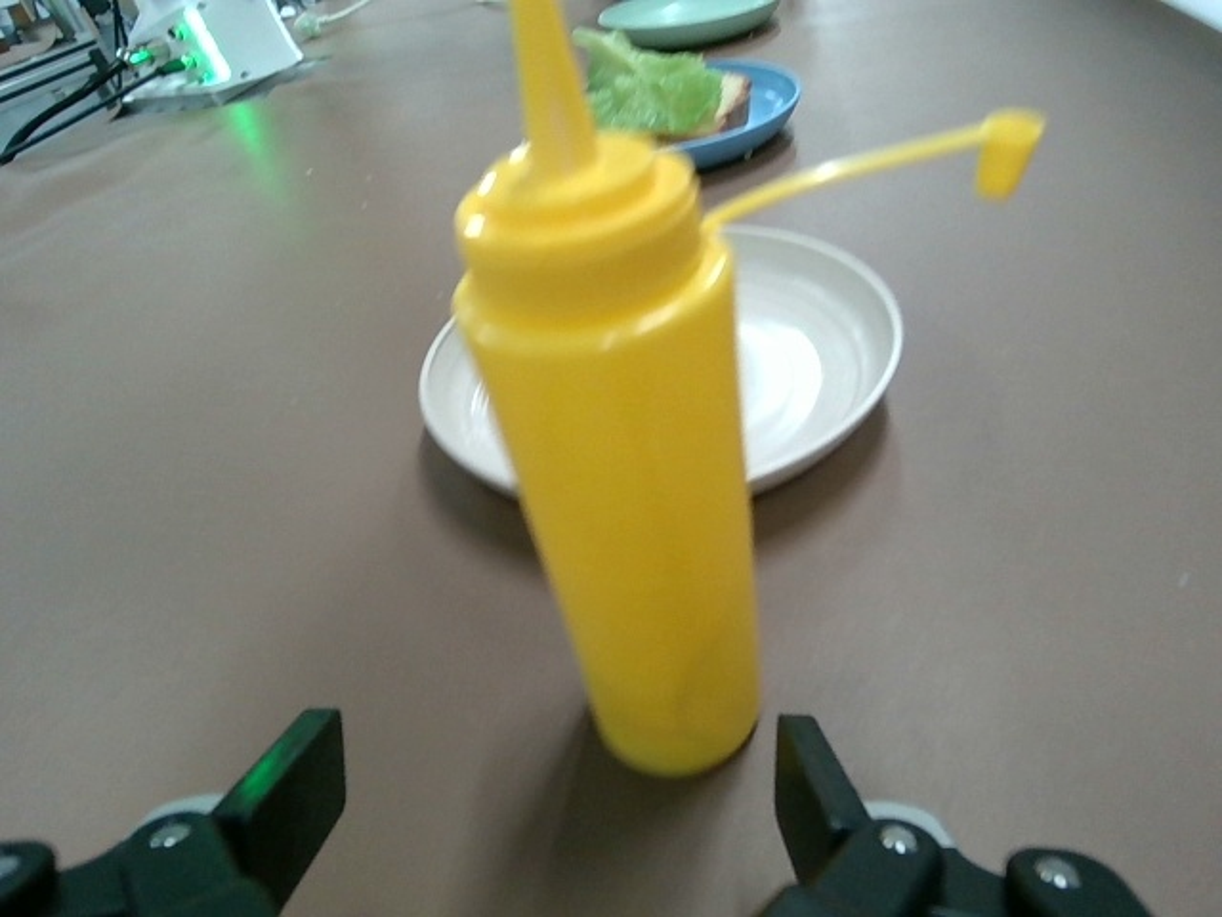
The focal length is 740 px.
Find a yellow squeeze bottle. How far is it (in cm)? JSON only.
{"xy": [596, 291], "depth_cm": 10.6}
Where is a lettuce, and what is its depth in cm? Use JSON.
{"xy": [638, 90], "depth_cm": 51.4}
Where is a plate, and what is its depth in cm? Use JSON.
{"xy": [821, 329], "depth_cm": 32.3}
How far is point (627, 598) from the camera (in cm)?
14.4
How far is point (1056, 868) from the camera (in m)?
0.095
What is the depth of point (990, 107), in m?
0.513
